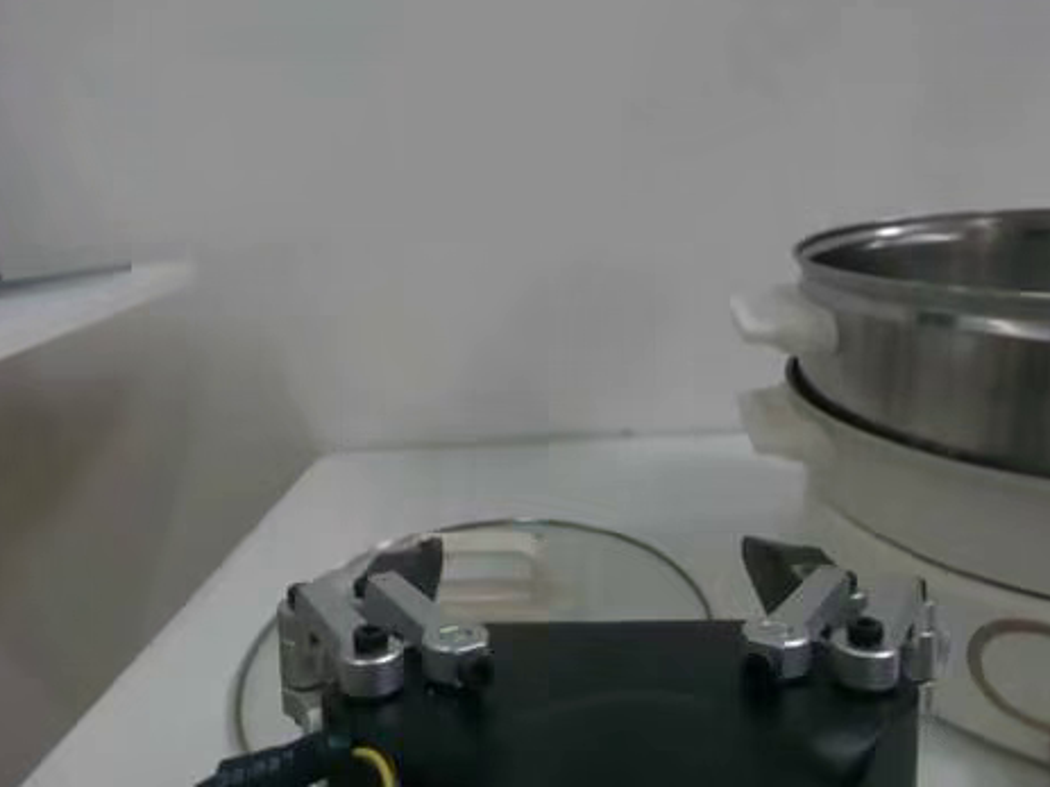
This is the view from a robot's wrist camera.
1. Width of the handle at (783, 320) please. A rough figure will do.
It's about 5 cm across.
